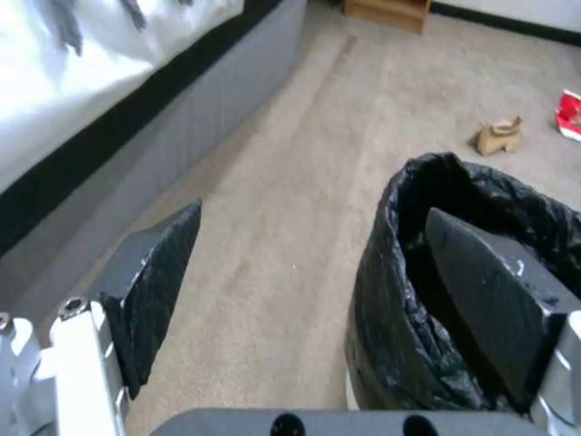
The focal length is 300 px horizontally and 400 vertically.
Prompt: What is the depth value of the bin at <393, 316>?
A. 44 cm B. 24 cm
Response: B

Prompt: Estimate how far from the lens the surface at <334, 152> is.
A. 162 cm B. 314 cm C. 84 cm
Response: C

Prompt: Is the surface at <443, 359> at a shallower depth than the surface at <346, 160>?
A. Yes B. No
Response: A

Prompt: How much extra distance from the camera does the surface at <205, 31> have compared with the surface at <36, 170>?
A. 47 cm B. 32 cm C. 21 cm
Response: C

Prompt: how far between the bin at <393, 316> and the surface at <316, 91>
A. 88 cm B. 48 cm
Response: A

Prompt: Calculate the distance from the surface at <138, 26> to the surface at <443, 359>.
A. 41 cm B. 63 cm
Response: A

